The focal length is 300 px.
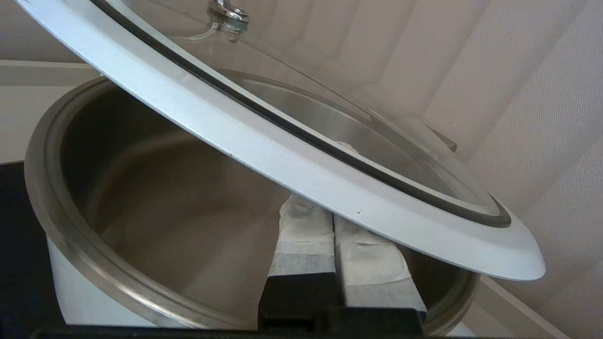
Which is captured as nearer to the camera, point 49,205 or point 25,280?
point 49,205

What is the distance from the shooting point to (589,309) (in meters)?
0.304

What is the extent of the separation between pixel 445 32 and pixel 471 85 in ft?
0.230

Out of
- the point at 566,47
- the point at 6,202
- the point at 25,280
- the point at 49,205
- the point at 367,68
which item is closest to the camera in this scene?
the point at 49,205

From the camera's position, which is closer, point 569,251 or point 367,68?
point 569,251

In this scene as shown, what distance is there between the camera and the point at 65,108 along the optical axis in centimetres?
17.7

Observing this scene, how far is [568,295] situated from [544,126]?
179 millimetres

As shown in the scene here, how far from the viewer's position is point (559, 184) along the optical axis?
0.305 metres

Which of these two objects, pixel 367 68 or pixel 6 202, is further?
pixel 367 68

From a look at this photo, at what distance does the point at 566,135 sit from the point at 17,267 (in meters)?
0.477

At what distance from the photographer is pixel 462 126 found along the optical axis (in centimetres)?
35.5

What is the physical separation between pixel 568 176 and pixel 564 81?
9.5cm

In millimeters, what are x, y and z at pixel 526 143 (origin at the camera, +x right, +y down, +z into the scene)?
(237, -28, 318)

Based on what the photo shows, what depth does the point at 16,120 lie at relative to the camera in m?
0.331

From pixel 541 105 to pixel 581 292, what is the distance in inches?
7.72

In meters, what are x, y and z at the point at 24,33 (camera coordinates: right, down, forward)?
(-0.374, -0.184, 0.403)

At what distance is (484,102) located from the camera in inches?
13.32

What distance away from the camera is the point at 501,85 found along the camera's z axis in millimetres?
326

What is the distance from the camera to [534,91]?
1.014ft

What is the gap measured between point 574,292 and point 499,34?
0.926 ft

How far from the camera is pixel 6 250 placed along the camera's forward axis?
212 mm

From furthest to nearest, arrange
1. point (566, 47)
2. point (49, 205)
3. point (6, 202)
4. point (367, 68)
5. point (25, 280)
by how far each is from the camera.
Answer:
point (367, 68) > point (566, 47) > point (6, 202) > point (25, 280) > point (49, 205)

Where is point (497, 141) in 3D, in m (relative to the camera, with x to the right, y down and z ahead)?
(0.217, -0.033, 0.335)
